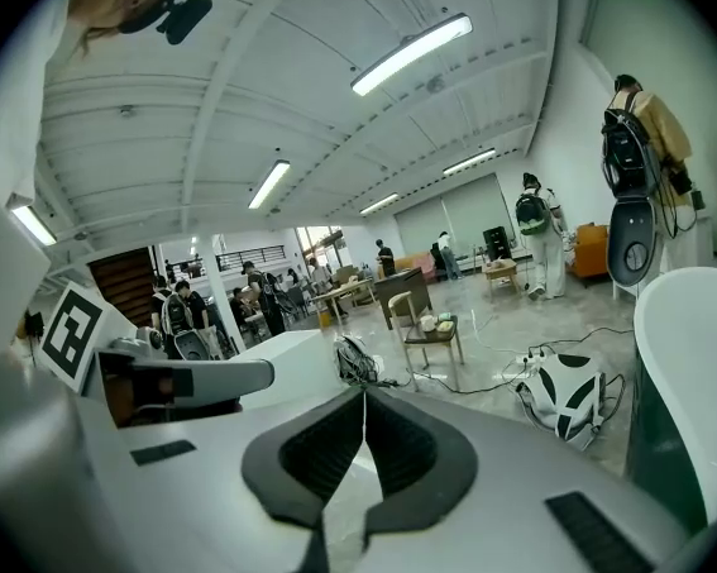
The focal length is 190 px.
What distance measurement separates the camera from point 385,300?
2.695 m

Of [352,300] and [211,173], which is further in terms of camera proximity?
[352,300]

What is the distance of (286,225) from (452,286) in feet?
13.799

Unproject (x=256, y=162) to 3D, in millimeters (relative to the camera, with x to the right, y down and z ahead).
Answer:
(-1504, -1817, 2354)

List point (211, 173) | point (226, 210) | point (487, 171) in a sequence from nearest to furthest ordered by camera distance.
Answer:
point (211, 173) < point (226, 210) < point (487, 171)

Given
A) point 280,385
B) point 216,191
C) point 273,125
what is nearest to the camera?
point 280,385

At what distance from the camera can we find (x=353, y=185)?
161.93 inches

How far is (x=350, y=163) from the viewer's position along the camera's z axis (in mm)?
3185

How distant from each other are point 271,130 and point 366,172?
222.7 cm

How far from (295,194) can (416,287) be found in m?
2.858

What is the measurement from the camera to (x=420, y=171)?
3.779 meters

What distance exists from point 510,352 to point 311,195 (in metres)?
4.333

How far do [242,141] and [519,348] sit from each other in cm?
365.3

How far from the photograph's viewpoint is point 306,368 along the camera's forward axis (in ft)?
4.844

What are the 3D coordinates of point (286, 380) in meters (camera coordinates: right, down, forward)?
(-0.548, 0.706, 1.317)

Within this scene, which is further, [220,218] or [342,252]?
[342,252]

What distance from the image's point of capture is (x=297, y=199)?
3489 millimetres

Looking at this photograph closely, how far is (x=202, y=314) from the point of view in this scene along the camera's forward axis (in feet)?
8.402

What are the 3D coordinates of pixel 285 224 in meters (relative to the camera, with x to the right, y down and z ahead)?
(-1.764, -1.493, 4.355)

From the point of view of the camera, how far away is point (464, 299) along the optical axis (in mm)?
3006

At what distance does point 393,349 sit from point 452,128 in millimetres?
3804

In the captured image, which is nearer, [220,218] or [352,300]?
[220,218]

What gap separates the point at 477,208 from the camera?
170.49 inches
